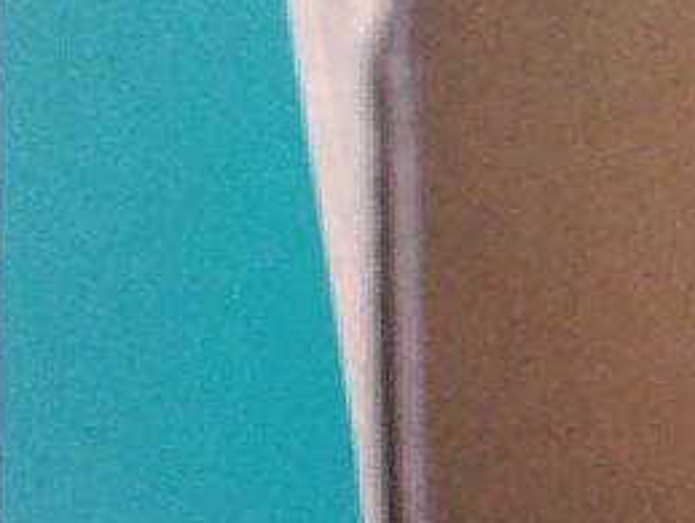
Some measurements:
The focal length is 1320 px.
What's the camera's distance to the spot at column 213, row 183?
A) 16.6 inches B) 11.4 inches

A

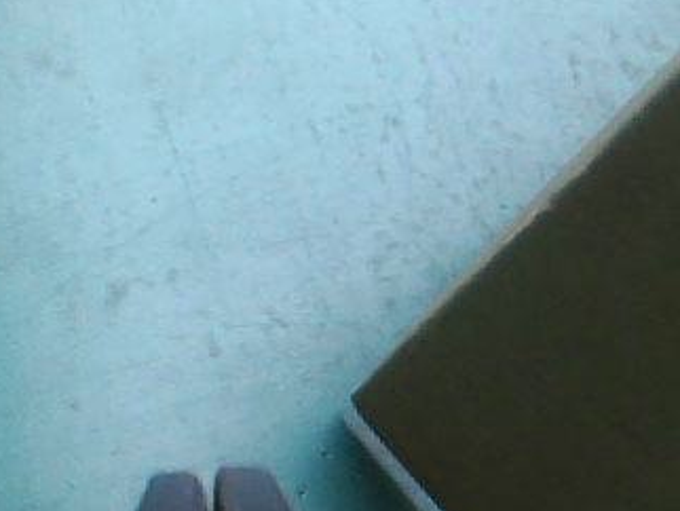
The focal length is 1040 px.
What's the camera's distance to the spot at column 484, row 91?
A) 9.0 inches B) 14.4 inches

B

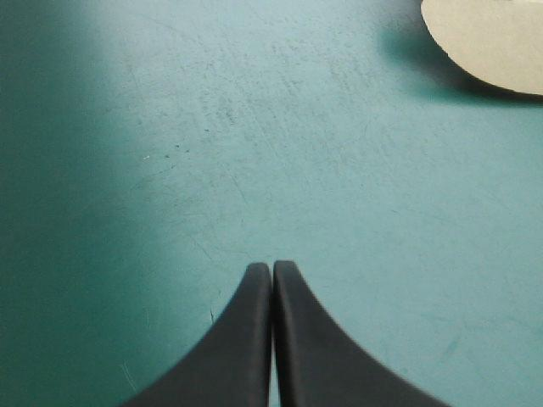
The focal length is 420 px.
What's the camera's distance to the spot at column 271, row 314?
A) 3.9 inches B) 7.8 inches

A

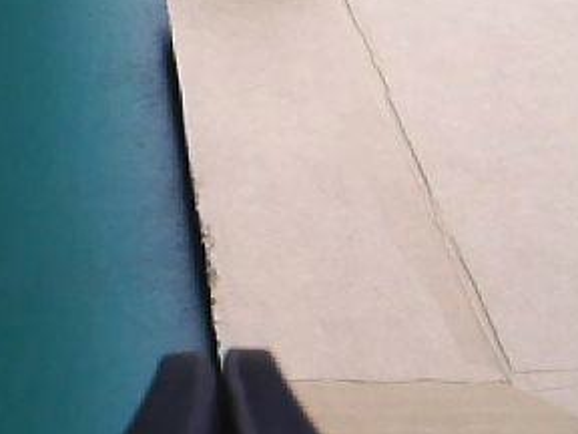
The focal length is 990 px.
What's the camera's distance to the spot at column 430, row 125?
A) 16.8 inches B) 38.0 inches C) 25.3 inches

A

